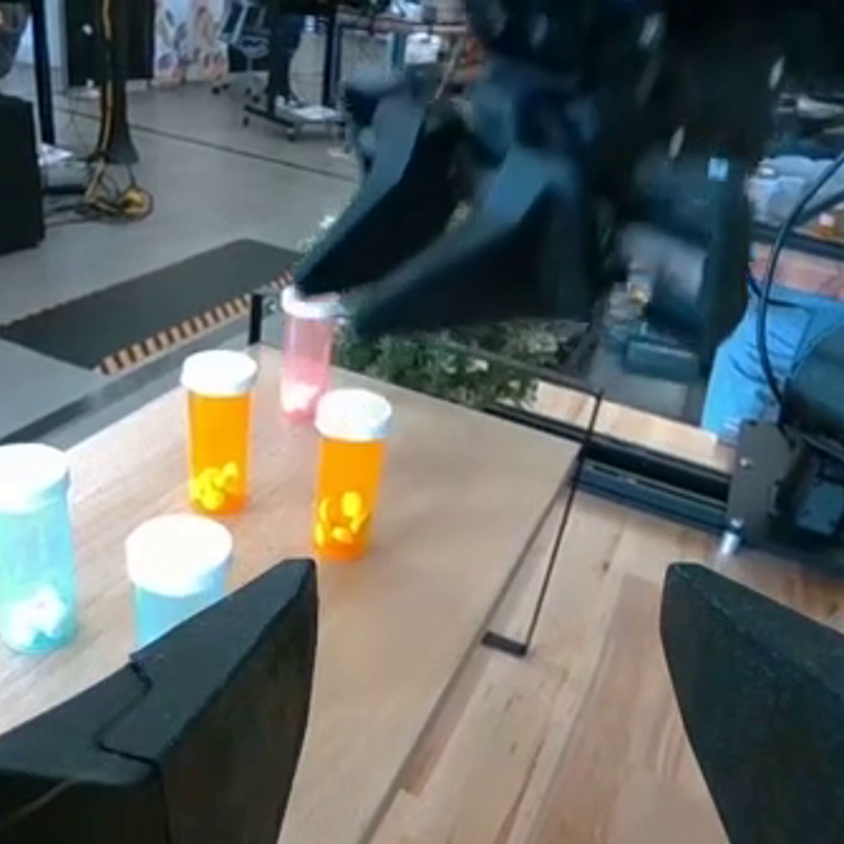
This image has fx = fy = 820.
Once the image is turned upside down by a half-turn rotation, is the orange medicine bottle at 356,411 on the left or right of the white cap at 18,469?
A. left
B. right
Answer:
A.
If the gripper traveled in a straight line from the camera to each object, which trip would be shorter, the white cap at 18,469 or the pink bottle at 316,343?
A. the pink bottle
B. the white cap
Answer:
B.
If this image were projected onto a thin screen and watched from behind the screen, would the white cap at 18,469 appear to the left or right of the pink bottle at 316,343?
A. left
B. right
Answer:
B.
